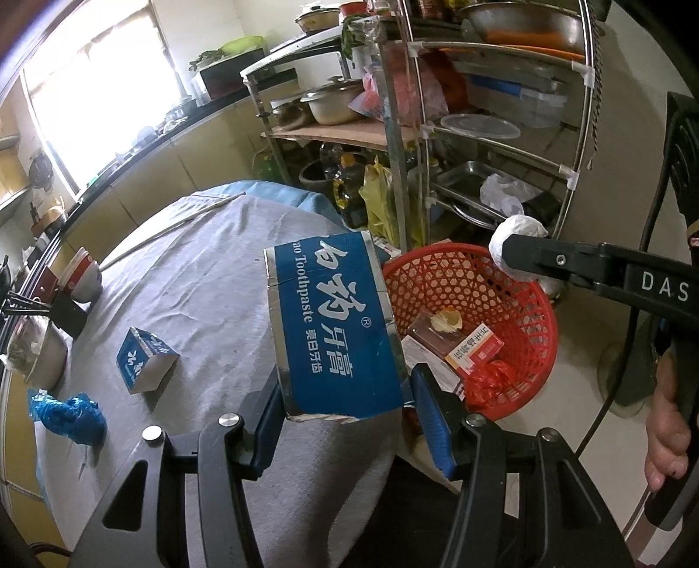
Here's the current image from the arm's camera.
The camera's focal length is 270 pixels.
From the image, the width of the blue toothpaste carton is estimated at 5 centimeters.
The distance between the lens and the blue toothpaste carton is 11 centimeters.
